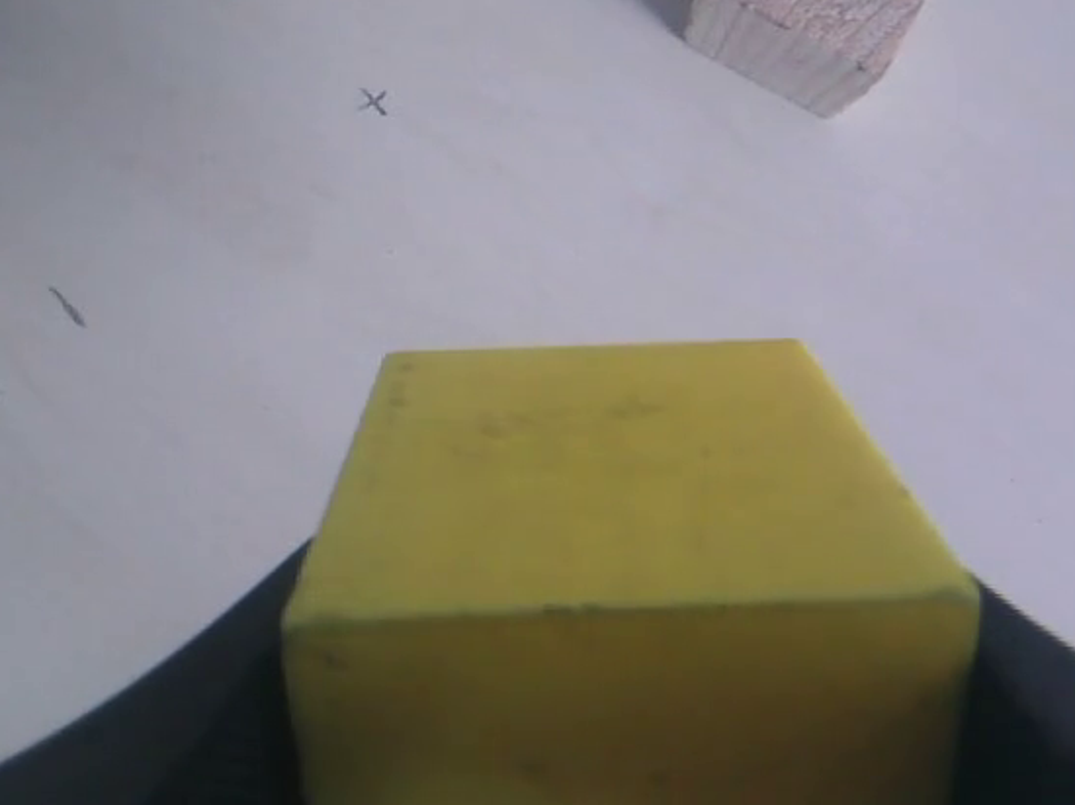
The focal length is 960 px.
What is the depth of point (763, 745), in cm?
7.2
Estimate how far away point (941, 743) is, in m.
0.08
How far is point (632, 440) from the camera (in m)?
0.10
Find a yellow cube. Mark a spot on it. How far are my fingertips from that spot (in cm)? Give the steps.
Where the fingertips would meet: pixel (613, 601), depth ≈ 12.0 cm
Yellow cube: pixel (624, 593), depth ≈ 7.9 cm
Forward = object depth - fingertip depth = 7.9 - 12.0 = -4.1 cm
Right of the fingertips ≈ 0.0 cm
Down from the fingertips ≈ -1.2 cm
Distance = √(forward² + right² + down²) = √((-4.1)² + 0.0² + (-1.2)²) = 4.3 cm
